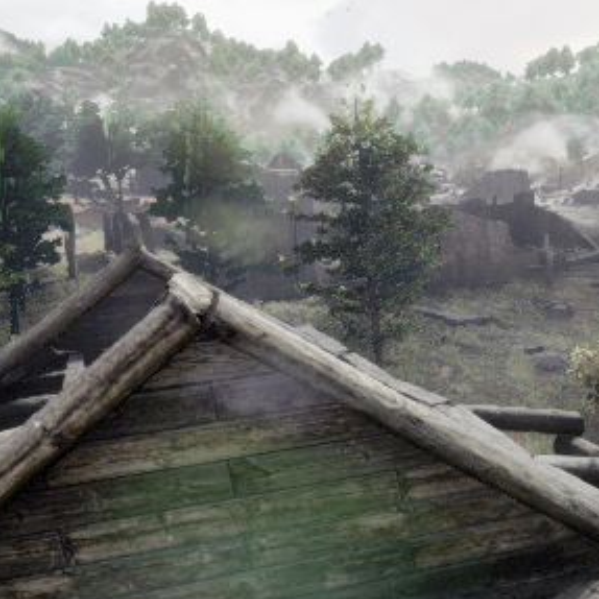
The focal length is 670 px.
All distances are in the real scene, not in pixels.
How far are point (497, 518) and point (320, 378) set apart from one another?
235 cm

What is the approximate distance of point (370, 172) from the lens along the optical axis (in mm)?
24302

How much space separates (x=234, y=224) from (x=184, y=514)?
26.5m

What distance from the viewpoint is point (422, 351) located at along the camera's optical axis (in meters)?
31.8

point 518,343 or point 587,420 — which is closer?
point 587,420

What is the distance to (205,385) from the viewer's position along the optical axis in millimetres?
5546

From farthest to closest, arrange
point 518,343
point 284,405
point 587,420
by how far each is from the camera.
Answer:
point 518,343
point 587,420
point 284,405

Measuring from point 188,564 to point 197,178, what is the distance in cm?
2643

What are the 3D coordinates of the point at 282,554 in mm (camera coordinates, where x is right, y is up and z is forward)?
(-171, -2282, 5976)

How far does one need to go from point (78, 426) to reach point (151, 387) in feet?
2.15

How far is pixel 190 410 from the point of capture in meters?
5.54

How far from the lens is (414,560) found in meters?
6.37

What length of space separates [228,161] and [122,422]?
27.0 meters

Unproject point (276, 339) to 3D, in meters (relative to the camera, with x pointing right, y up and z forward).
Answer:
(-0.21, -0.34, 5.65)

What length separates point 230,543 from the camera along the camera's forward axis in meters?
5.82

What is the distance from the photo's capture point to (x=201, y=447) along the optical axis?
5.62 m

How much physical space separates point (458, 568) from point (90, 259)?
51.8 metres

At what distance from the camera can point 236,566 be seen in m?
5.87

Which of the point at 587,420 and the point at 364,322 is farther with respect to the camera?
the point at 364,322

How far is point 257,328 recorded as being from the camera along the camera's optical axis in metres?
5.59

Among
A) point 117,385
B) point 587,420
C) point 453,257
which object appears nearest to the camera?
point 117,385

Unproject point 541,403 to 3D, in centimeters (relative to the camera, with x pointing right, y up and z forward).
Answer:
(857, -377, 2477)

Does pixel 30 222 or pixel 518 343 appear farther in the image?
pixel 518 343
